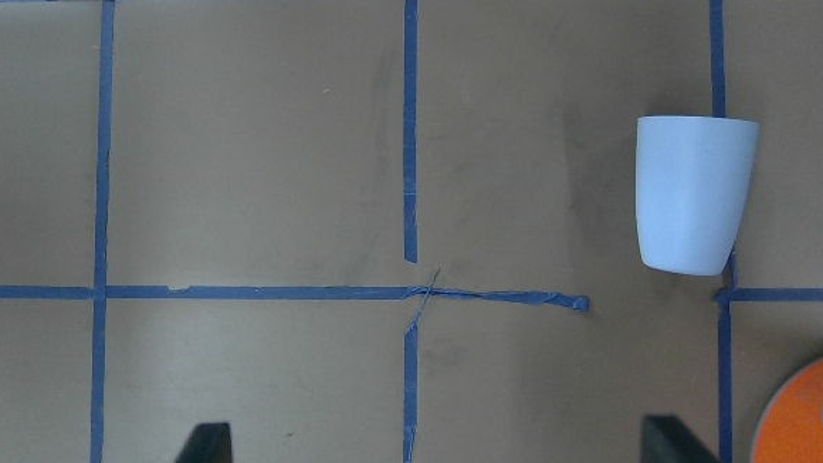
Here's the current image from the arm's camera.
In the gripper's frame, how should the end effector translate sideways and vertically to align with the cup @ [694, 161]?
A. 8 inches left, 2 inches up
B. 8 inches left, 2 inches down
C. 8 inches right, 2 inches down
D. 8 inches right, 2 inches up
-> D. 8 inches right, 2 inches up
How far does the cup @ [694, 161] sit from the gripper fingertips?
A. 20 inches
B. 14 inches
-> B. 14 inches
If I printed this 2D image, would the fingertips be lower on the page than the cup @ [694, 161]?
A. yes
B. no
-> A. yes
